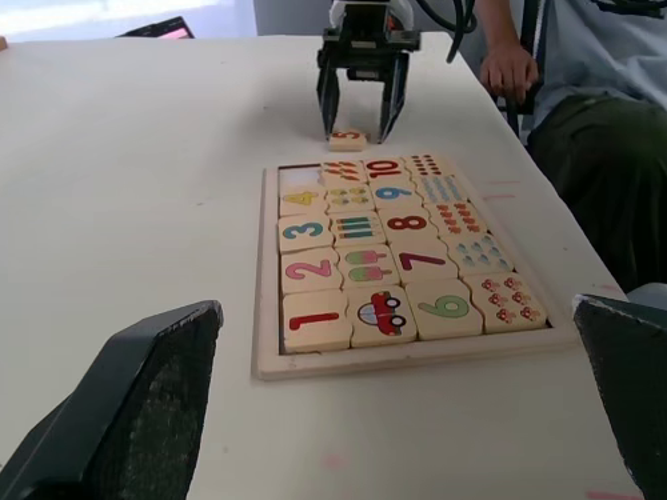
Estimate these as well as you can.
Query: Report the depth difference of point column 526, row 239 with respect to point column 99, row 326. No need to be exact.
Result: Close to 5 cm.
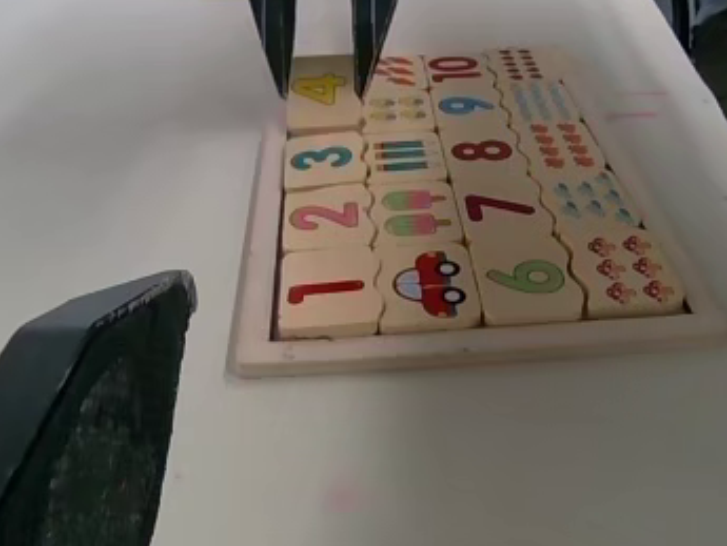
Query: Report the depth difference of point column 175, row 104 with respect to point column 711, row 355. No need to be exact.
Result: Close to 13 cm.
